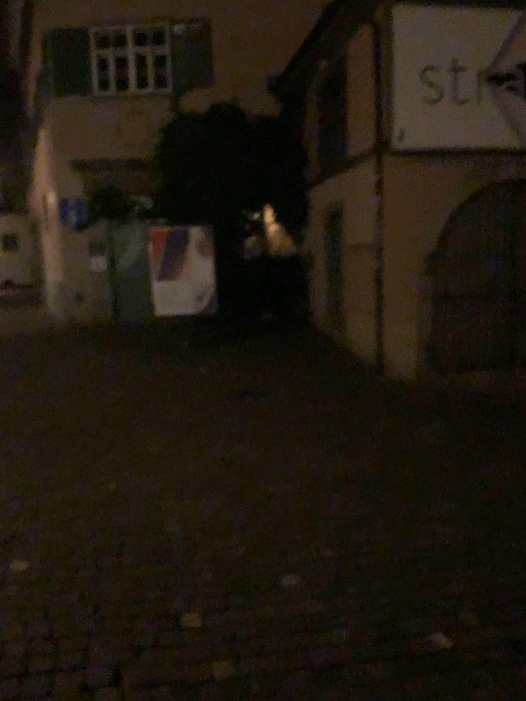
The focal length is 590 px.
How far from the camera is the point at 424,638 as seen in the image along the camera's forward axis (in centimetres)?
251

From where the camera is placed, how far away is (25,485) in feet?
13.0

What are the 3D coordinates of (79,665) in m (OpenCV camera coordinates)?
(-0.68, 1.21, 2.23)

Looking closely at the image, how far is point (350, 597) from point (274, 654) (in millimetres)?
570

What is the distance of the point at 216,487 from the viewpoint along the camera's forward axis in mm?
4043

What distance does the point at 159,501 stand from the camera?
378 cm

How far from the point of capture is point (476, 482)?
431 cm

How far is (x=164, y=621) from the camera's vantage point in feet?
8.34

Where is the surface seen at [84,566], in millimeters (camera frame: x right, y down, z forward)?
(-875, 1109, 2943)

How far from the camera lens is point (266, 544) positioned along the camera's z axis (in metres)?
3.28

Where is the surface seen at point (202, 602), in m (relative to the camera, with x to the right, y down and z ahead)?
(-0.27, 1.18, 2.70)

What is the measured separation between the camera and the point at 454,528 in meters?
3.55

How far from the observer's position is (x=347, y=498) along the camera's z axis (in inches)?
155

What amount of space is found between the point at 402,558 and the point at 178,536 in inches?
48.3

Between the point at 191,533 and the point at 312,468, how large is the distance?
4.54 ft
